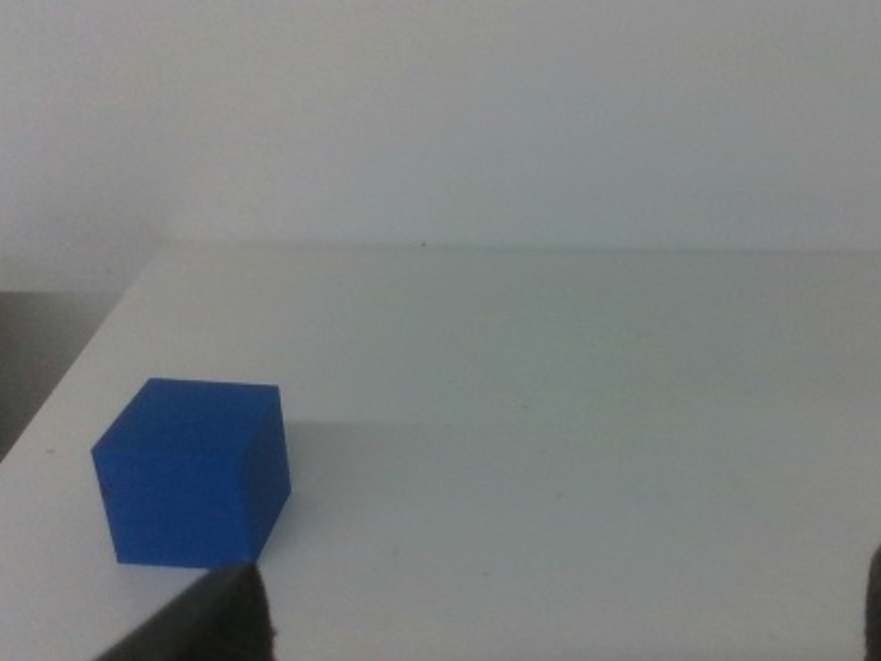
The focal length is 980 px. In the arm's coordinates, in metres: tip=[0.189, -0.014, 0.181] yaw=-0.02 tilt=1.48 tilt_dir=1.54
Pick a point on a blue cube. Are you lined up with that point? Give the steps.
Blue cube: pixel (191, 474)
Where the gripper would land, going straight down: below the picture
Error right in the picture ≈ -0.123 m
Error up in the picture ≈ 0.201 m
Picture right, in the arm's axes = (cos(yaw), sin(yaw)) = (cos(-0.02), sin(-0.02)) = (1.000, -0.020)
Picture up, in the arm's axes = (-sin(yaw), cos(yaw)) = (0.020, 1.000)
Move = error right × picture right + error up × picture up = -0.123 × (1.000, -0.020) + 0.201 × (0.020, 1.000) = (-0.119, 0.203) m
Target = tip + move = (0.189, -0.014) + (-0.119, 0.203) = (0.070, 0.189) m
Distance to move = √((-0.119)² + 0.203²) = 0.235 m
Lined up (within 0.02 m)? 0.235 ≥ 0.02, so no
